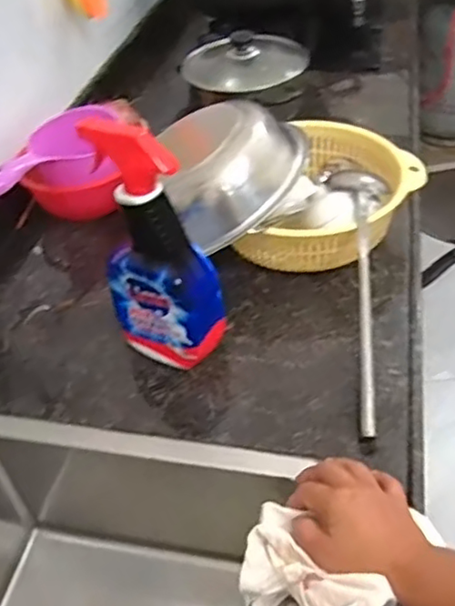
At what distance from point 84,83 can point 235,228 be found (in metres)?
0.56

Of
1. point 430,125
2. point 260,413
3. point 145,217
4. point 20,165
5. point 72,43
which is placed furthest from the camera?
point 430,125

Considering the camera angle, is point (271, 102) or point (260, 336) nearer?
point (260, 336)

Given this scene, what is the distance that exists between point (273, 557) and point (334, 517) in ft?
0.22

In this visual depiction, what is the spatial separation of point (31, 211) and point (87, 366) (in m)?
0.34

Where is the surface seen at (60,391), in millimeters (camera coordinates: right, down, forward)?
(-184, 97, 695)

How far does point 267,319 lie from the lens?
0.75 metres

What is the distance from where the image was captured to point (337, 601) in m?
0.44

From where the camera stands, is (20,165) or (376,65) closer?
(20,165)

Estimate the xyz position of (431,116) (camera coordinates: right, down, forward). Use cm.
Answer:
(79.7, -72.6, 242.4)

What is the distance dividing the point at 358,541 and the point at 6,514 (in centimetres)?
48.3

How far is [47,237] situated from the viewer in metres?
0.97

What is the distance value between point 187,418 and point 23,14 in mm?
706

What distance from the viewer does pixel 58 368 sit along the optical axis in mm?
721

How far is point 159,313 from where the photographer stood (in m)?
0.67

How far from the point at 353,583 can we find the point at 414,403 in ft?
0.78

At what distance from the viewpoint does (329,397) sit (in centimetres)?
65.4

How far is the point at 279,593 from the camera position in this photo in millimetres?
509

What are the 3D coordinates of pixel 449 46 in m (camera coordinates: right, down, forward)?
(0.774, -0.891, 2.153)

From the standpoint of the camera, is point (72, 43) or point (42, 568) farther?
point (72, 43)

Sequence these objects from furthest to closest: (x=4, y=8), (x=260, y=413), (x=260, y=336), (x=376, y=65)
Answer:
(x=376, y=65)
(x=4, y=8)
(x=260, y=336)
(x=260, y=413)

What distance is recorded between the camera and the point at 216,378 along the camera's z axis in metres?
0.69

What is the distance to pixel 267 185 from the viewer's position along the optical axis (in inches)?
31.60
